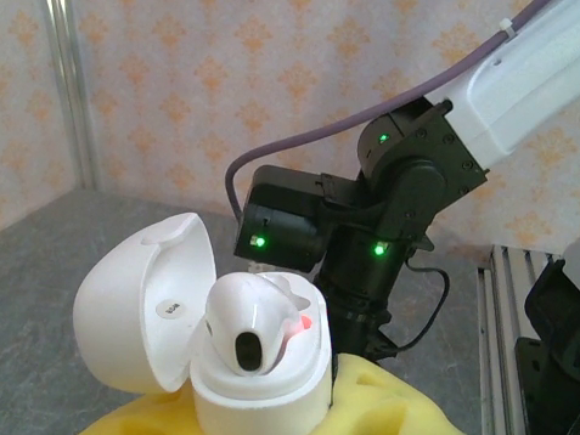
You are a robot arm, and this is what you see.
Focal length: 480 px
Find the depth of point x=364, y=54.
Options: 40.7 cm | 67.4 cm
67.4 cm
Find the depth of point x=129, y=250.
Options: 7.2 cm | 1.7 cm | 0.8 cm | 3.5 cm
7.2 cm
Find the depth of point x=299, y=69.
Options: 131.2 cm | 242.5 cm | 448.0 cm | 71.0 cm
71.0 cm
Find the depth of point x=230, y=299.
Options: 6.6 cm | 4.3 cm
6.6 cm
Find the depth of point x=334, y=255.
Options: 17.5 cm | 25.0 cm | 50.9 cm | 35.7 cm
35.7 cm
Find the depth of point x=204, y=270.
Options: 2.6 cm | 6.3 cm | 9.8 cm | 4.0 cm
9.8 cm
